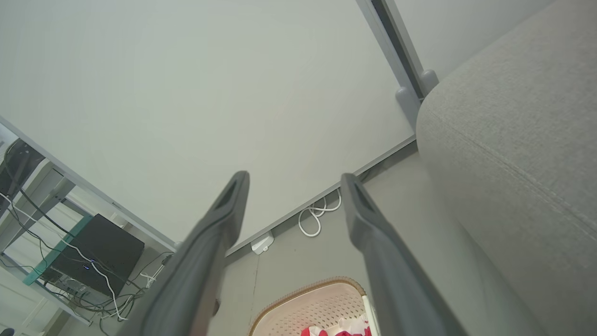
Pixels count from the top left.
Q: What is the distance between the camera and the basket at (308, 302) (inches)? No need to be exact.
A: 20 in
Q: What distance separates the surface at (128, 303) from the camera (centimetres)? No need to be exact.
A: 135 cm
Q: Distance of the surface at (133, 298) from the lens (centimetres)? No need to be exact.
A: 135 cm
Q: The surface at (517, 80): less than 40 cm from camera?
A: Yes
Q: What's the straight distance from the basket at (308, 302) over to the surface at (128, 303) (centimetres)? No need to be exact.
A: 145 cm
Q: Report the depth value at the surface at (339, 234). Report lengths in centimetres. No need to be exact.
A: 74 cm
